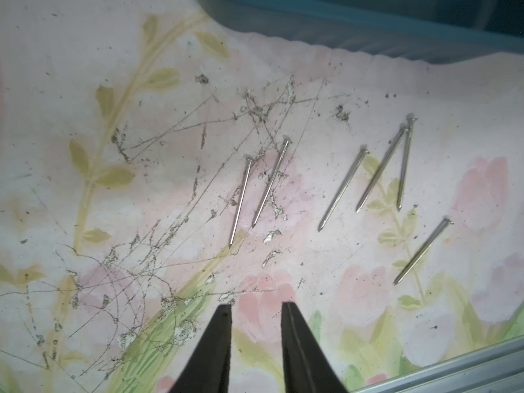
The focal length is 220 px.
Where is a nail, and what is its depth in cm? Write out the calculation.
Position in the image: (364, 150)
Edges: (322, 228), (366, 147)
Size in the image = √((366 - 322)² + (228 - 147)²) = 92 px
Physical size ≈ 7.4 cm
Depth = focal length × physical size / size in the image = 220 × 7.4 / 92 = 17.7 cm
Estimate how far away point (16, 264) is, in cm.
18.2
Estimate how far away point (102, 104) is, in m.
0.163
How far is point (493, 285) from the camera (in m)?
0.222
